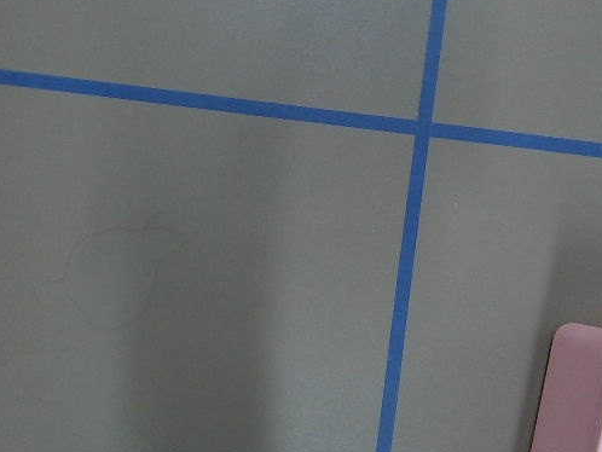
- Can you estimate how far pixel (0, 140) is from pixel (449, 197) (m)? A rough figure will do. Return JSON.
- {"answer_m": 0.31}
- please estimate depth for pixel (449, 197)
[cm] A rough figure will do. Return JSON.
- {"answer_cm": 38}
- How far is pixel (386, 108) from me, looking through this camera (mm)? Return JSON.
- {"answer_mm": 378}
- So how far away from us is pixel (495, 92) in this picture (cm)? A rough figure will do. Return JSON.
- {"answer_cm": 37}
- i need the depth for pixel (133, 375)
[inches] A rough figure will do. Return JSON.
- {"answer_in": 15}
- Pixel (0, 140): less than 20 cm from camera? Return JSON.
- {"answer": false}
